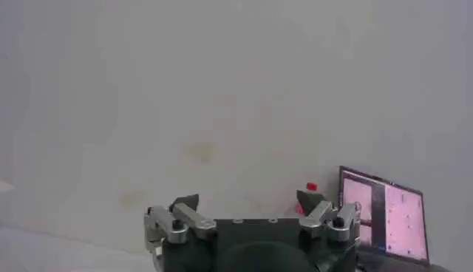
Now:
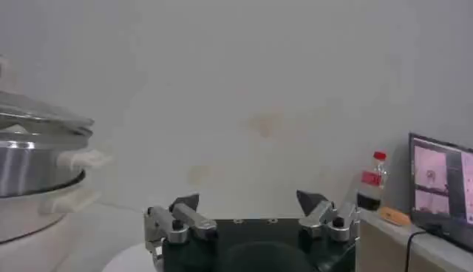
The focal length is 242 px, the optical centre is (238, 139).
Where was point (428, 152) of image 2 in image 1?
[356, 184]
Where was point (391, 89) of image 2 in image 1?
[325, 124]
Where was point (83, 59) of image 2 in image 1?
[12, 74]
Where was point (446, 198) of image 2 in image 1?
[369, 228]
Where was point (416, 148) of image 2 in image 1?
[345, 180]
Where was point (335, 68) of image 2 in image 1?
[274, 102]
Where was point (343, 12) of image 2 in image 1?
[283, 51]
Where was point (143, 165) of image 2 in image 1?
[72, 188]
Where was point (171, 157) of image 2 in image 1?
[103, 181]
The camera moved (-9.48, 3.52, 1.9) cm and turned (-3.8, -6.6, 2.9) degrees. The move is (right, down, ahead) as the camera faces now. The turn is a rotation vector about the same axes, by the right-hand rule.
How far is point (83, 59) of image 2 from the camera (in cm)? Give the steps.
In image 1: (12, 74)
Lens distortion: small
Corrected for the turn = (12, 74) rotated by (3.8, 6.6, -2.9) degrees = (53, 73)
Parallax in x = 53 - 83 = -30 px
Pixels from centre = 53 - 238 = -185 px
Depth = (focal length * move right - pixels from centre * move ahead) / parallax = (242 * (-9.48) - (-185) * 1.9) / (-30) = (-2294.16 - (-351.5)) / (-30) = -1942.66 / (-30) = 64.8 cm
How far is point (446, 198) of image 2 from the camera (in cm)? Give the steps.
In image 1: (369, 228)
Lens distortion: small
Corrected for the turn = (369, 228) rotated by (3.8, 6.6, -2.9) degrees = (408, 208)
Parallax in x = 408 - 446 = -38 px
Pixels from centre = 408 - 238 = 170 px
Depth = (focal length * move right - pixels from centre * move ahead) / parallax = (242 * (-9.48) - 170 * 1.9) / (-38) = (-2294.16 - 323) / (-38) = -2617.16 / (-38) = 68.9 cm
